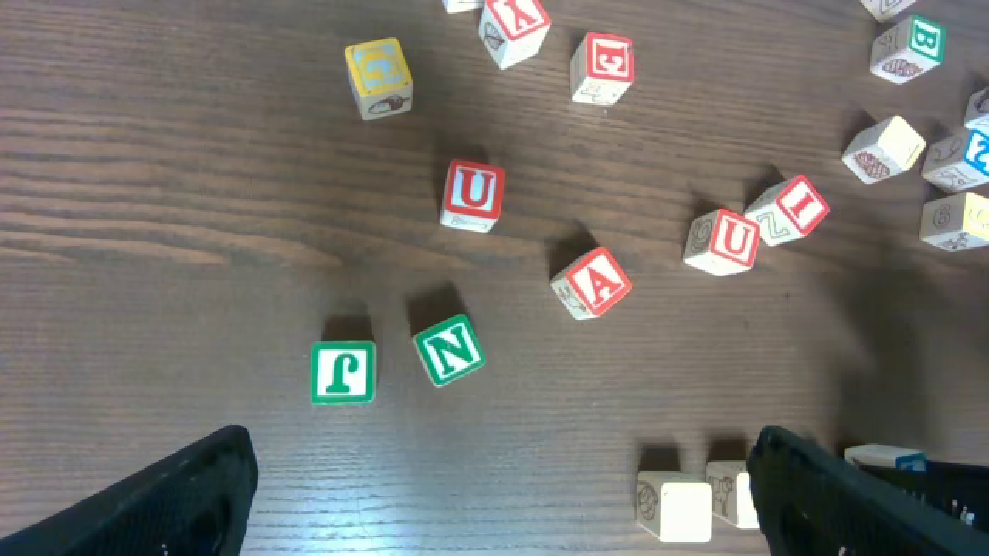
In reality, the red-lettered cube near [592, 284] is four centimetres wide.
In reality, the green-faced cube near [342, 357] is three centimetres wide.
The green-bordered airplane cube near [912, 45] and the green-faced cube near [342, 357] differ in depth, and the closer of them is the green-faced cube.
